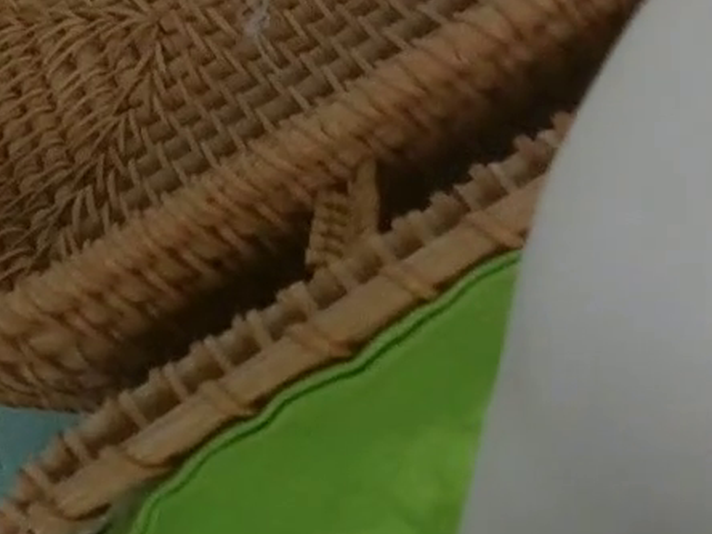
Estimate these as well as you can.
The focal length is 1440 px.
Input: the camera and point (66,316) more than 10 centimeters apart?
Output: Yes.
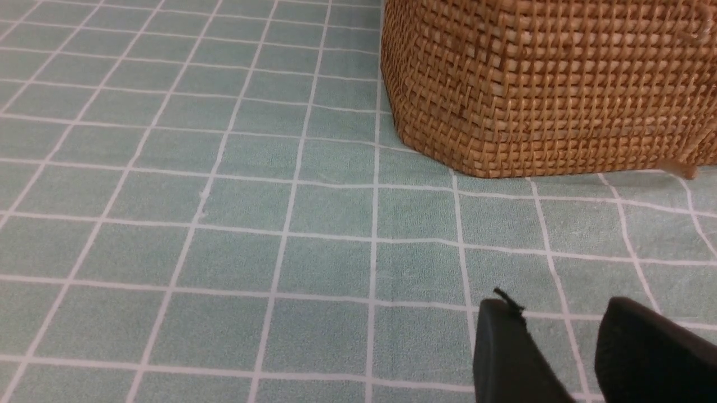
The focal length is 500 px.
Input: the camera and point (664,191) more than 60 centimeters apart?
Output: No.
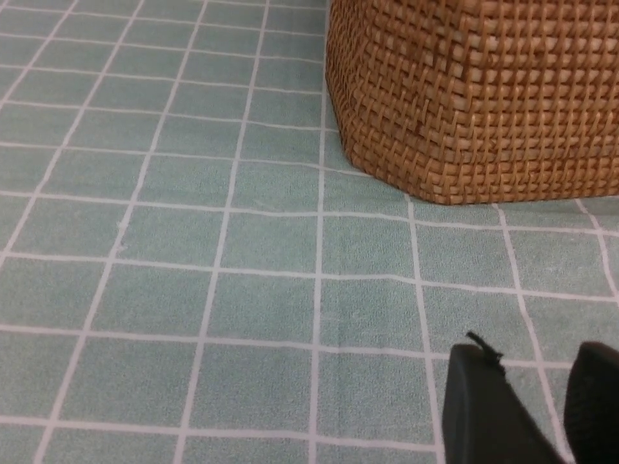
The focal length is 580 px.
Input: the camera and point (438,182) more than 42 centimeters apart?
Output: No.
